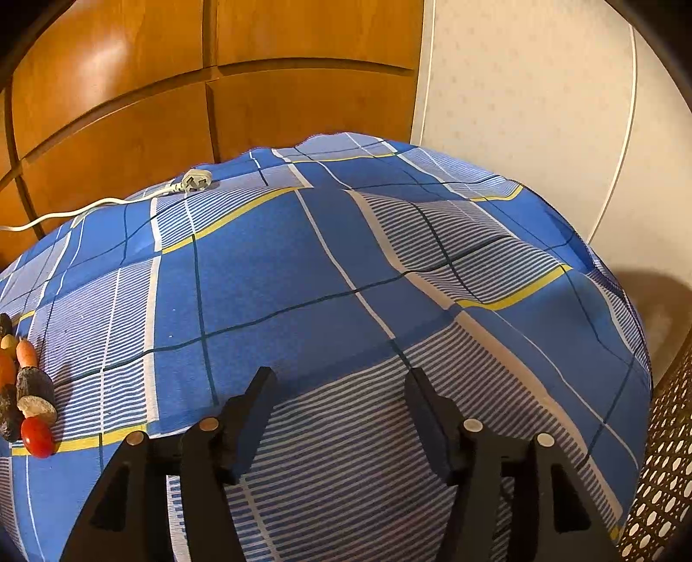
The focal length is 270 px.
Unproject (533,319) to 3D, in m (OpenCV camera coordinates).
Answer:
(0.136, 0.012, 0.151)

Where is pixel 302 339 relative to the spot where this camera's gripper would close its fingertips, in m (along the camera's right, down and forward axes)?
(-0.022, -0.017, 0.011)

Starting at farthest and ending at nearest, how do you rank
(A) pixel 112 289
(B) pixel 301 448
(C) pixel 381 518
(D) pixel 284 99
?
1. (D) pixel 284 99
2. (A) pixel 112 289
3. (B) pixel 301 448
4. (C) pixel 381 518

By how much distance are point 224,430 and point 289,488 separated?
41 millimetres

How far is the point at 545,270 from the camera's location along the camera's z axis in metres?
0.168

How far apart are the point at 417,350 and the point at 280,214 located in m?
0.143

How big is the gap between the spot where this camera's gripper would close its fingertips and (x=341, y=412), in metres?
0.021

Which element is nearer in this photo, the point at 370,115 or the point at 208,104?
the point at 208,104

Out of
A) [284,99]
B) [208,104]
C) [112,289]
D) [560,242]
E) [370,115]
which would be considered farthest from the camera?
[370,115]

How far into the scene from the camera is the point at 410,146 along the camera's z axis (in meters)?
0.380

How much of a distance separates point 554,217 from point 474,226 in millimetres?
200

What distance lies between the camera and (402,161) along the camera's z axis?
1.152ft

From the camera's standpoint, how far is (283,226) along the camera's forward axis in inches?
7.72

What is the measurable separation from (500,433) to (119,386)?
0.653ft

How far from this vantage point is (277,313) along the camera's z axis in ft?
0.499

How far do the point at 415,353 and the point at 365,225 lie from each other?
10.6cm

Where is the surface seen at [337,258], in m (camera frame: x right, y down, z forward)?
(-0.002, -0.031, 0.188)

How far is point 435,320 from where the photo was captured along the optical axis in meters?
0.146

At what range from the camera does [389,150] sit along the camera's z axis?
0.375 metres

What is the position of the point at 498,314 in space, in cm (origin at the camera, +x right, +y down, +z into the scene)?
(10.5, 0.8, 15.5)

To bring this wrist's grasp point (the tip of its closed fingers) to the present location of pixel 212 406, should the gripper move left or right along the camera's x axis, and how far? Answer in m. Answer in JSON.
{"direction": "left", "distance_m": 0.063}

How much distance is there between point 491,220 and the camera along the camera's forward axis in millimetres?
255

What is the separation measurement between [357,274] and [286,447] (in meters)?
0.118

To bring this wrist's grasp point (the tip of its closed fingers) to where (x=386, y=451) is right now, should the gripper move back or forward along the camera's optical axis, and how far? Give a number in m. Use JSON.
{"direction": "back", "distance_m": 0.029}

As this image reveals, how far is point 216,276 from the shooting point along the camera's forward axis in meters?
0.172

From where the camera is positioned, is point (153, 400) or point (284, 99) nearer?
point (153, 400)

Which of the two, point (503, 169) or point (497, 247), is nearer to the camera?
point (497, 247)
